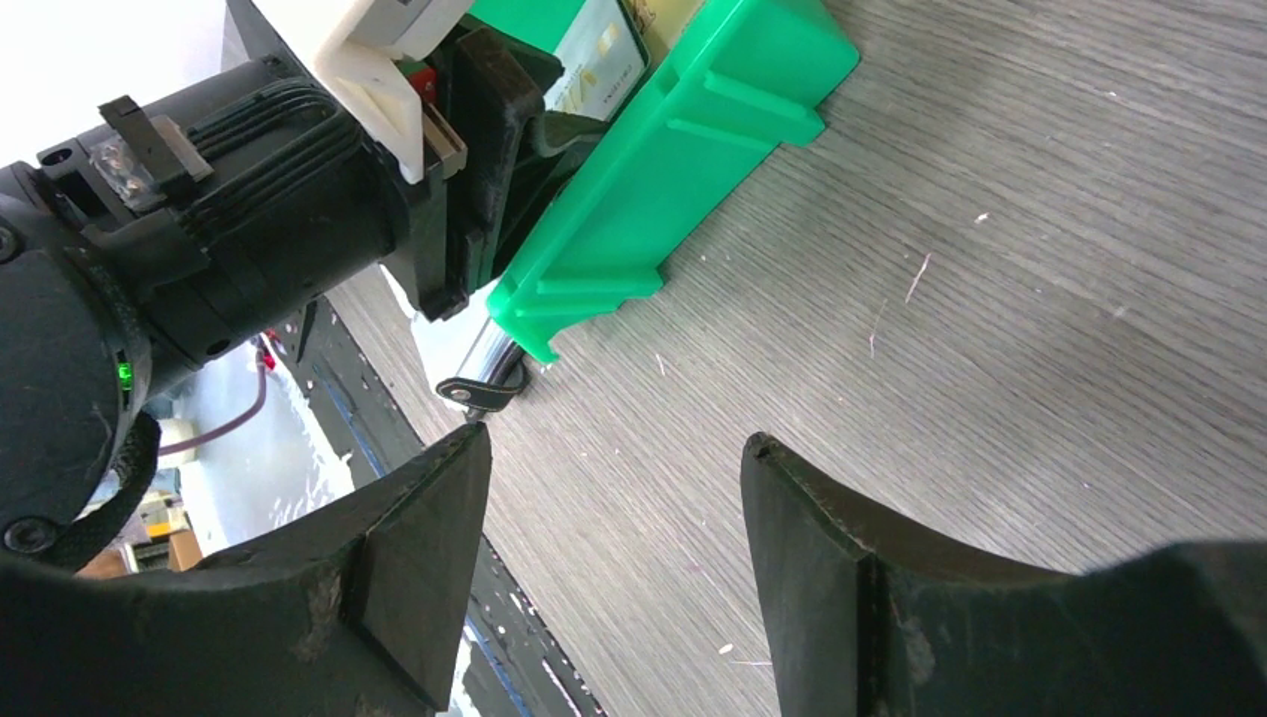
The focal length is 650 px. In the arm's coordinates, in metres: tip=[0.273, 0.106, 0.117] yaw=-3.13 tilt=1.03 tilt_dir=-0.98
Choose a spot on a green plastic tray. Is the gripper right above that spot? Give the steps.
Green plastic tray: at (762, 56)
Going straight down, the gripper lands at: (826, 399)
Error right in the image ≈ 0.006 m, ignoring height (the point only appears left of the landing spot because of the viewpoint)
Error up in the image ≈ 0.101 m
Image right, in the arm's axes = (cos(yaw), sin(yaw)) = (cos(-3.13), sin(-3.13)) = (-1.000, -0.012)
Image up, in the arm's axes = (-sin(yaw), cos(yaw)) = (0.012, -1.000)
Move = error right × image right + error up × image up = 0.006 × (-1.000, -0.012) + 0.101 × (0.012, -1.000) = (-0.005, -0.101) m
Goal = tip + move = (0.273, 0.106) + (-0.005, -0.101) = (0.268, 0.005) m
Length of the move = √((-0.005)² + (-0.101)²) = 0.101 m
Lined up (within 0.02 m)? 0.101 ≥ 0.02, so no
